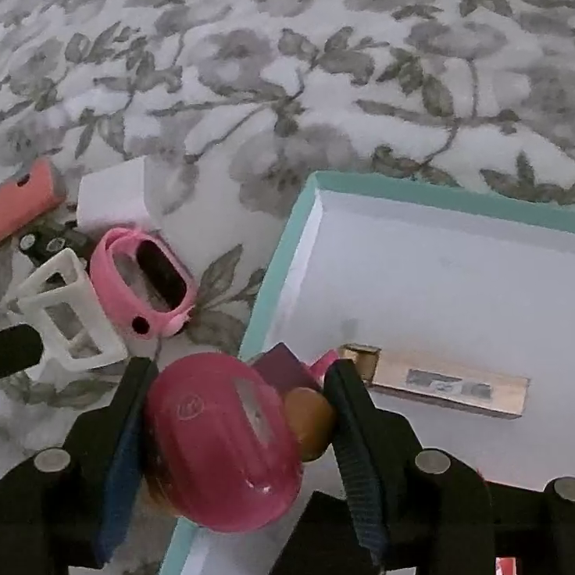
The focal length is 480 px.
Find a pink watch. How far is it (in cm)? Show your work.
Position in the image: (142, 283)
Edges: (101, 239), (178, 330)
Size in the image = √((178 − 101)² + (330 − 239)²) = 119 px
Real size ≈ 5.8 cm
Distance from the camera = focal length × real size / size in the image = 480 × 5.8 / 119 = 23.4 cm
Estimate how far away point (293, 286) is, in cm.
22.6
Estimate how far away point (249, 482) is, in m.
0.084
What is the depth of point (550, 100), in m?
0.236
